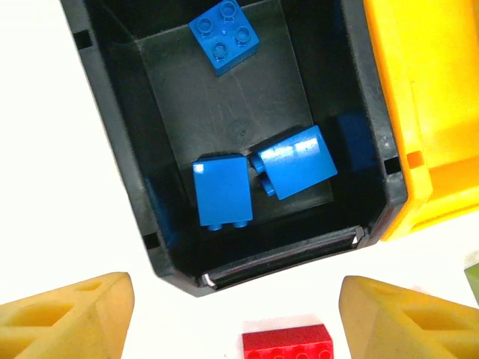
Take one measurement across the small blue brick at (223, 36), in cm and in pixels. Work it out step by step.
Physical span ≈ 3.1 cm
Edge pixels: (203, 49), (248, 22)
Span in pixels = √((248 - 203)² + (49 - 22)²) = 52 px
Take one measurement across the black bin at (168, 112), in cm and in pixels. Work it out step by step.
Physical span ≈ 11.7 cm
Edge pixels: (114, 152), (377, 74)
Span in pixels = √((377 - 114)² + (152 - 74)²) = 274 px
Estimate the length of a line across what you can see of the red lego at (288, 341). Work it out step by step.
Physical span ≈ 6.4 cm
Edge pixels: (242, 341), (331, 341)
Span in pixels = 331 - 242 = 89 px
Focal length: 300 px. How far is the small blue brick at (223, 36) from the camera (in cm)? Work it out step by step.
Depth = focal length × physical span / span in pixels = 300 × 3.1 / 52 = 17.9 cm
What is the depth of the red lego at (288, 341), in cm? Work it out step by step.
Depth = focal length × physical span / span in pixels = 300 × 6.4 / 89 = 21.6 cm
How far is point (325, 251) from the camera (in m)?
0.179
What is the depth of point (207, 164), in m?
0.171
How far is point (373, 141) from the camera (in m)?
0.128
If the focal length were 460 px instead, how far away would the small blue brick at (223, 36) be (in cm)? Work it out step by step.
Depth = focal length × physical span / span in pixels = 460 × 3.1 / 52 = 27.4 cm
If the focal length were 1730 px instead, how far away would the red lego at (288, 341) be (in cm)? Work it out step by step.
Depth = focal length × physical span / span in pixels = 1730 × 6.4 / 89 = 124.4 cm
